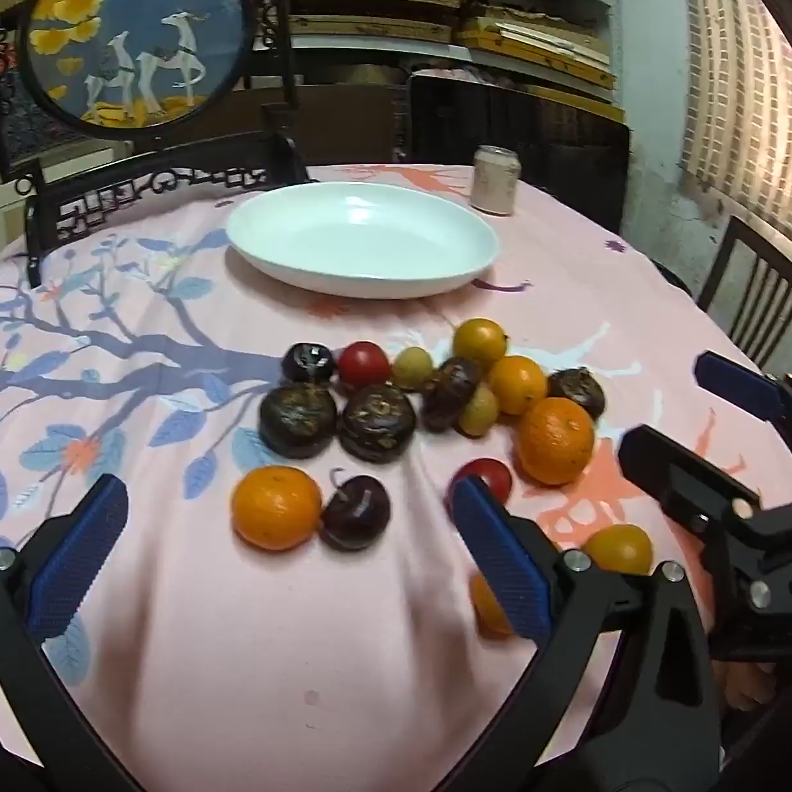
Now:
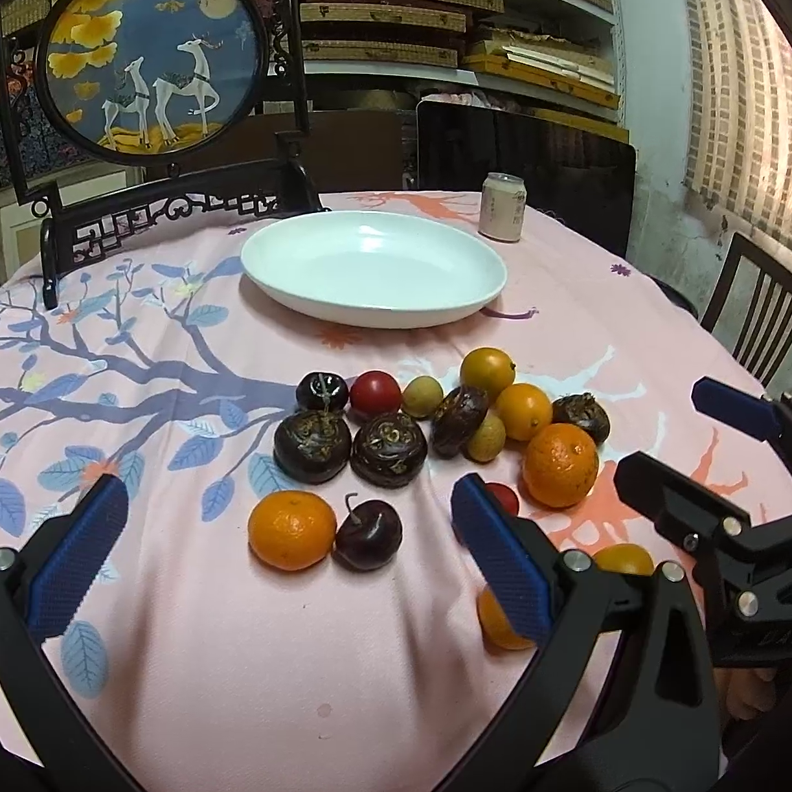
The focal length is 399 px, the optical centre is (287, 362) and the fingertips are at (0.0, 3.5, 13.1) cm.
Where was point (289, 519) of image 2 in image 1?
[273, 496]
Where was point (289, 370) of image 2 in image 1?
[275, 341]
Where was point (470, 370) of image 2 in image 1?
[462, 341]
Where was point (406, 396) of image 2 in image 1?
[395, 368]
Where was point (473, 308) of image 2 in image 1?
[465, 279]
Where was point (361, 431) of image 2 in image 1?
[348, 404]
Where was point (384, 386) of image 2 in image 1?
[372, 357]
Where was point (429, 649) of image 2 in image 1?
[419, 633]
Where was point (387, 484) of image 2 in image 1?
[375, 458]
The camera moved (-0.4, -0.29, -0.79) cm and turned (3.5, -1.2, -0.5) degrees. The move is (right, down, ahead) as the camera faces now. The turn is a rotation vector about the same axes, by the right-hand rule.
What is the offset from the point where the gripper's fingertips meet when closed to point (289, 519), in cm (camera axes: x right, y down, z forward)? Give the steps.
Same point in image 1: (273, 496)
Lens distortion: small
With the camera's turn undone = (273, 496) rotated by (-3.5, 1.2, 0.5) degrees = (280, 524)
Disparity in x = 280 − 289 = -9 px, too small to triangulate
Depth by eye ≈ 15.7 cm
Right of the camera ≈ 0.1 cm
Down from the camera ≈ 6.5 cm
Offset = (right, down, depth) − fingertips = (0.1, 6.5, 15.7) − (0.0, 3.5, 13.1) = (0.1, 3.0, 2.6) cm
Between the fingers? no
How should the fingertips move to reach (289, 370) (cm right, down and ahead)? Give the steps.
Same point in image 1: (275, 341)
Lens distortion: small
With the camera's turn undone = (275, 341) rotated by (-3.5, 1.2, 0.5) degrees = (283, 365)
Disparity in x = 283 − 289 = -6 px, too small to triangulate
Depth by eye ≈ 27.7 cm
Right of the camera = (x − centre x) × depth ÷ focal length = (289 − 287) × 27.7 ÷ 399 = 0.1 cm
Down from the camera = (y − centre y) × depth ÷ focal length = (370 − 362) × 27.7 ÷ 399 = 0.6 cm
Offset = (right, down, depth) − fingertips = (0.1, 0.6, 27.7) − (0.0, 3.5, 13.1) = (0.1, -2.9, 14.6) cm
Between the fingers? no
